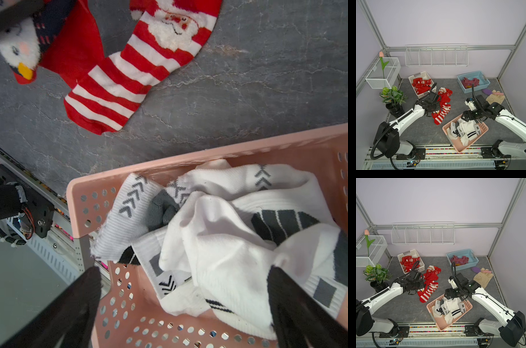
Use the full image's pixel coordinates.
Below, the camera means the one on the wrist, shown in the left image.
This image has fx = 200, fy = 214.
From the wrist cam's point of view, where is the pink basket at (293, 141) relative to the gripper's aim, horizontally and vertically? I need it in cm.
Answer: right 7.7, up 4.3
